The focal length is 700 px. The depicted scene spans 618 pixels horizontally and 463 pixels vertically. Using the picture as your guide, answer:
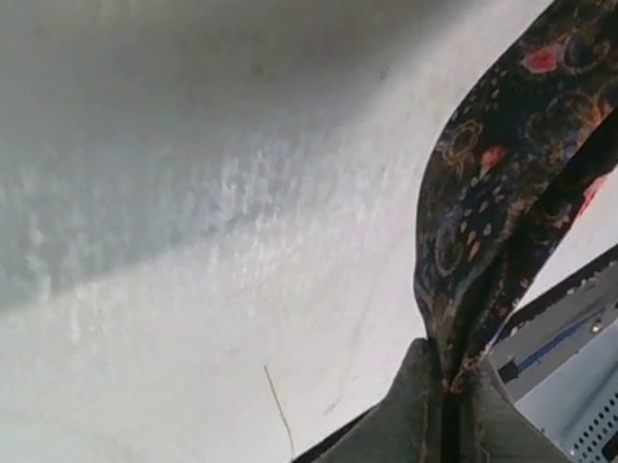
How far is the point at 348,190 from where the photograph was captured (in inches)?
6.21

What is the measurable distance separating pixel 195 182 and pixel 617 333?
57.8 centimetres

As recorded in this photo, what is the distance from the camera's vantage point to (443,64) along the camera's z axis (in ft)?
0.488

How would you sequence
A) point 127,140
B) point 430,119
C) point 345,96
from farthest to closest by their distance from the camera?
1. point 430,119
2. point 345,96
3. point 127,140

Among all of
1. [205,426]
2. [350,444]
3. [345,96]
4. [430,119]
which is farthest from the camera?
[205,426]

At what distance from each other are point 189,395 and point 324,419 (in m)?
0.083

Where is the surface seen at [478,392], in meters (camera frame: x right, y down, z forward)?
(0.026, 0.025, 0.104)

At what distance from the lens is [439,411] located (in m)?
0.098

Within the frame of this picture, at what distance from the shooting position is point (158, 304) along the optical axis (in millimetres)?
141

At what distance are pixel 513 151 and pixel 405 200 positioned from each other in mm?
70

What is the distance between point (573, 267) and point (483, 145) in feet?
0.849

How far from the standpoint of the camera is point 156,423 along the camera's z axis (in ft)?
0.561

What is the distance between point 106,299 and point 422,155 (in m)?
0.078

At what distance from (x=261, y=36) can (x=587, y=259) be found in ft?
0.968

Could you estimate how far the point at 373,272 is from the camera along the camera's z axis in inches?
7.61

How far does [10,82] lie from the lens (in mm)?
94

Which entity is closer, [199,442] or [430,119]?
[430,119]

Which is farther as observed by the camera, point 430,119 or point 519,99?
point 430,119

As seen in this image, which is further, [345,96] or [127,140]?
[345,96]

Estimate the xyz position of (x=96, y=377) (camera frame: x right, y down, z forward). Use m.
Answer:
(-0.039, 0.028, 0.144)

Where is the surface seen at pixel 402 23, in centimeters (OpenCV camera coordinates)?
(1.8, -3.9, 13.2)

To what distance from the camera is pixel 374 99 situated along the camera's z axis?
0.465ft

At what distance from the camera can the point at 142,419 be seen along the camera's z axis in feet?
0.542
